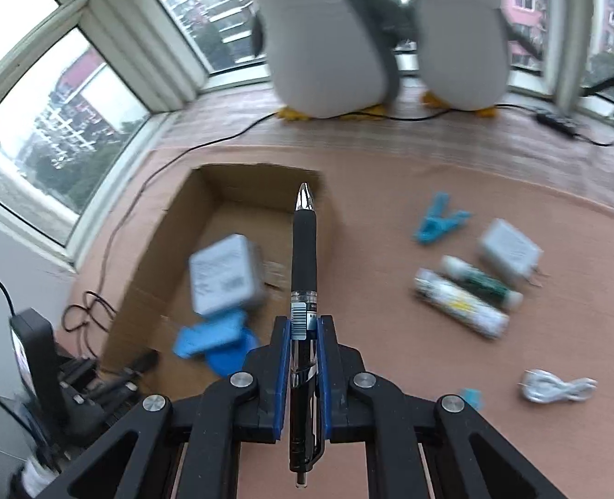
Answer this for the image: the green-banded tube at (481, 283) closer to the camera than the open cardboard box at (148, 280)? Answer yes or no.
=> Yes.
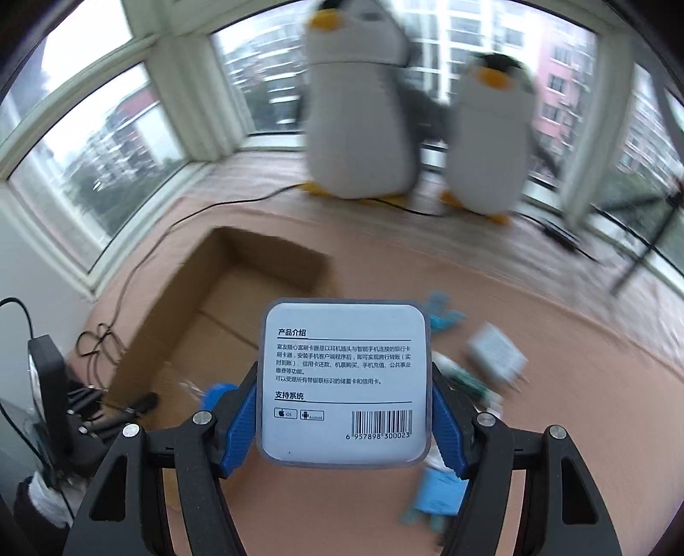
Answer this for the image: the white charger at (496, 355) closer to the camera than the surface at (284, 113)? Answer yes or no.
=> Yes.
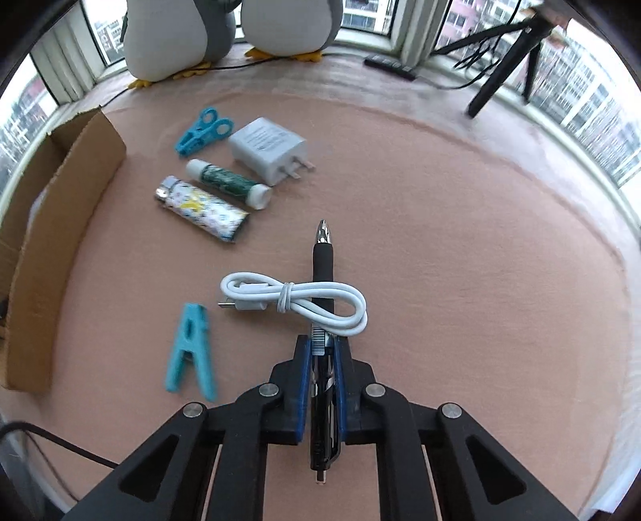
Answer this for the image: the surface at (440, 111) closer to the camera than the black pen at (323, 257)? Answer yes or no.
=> No.
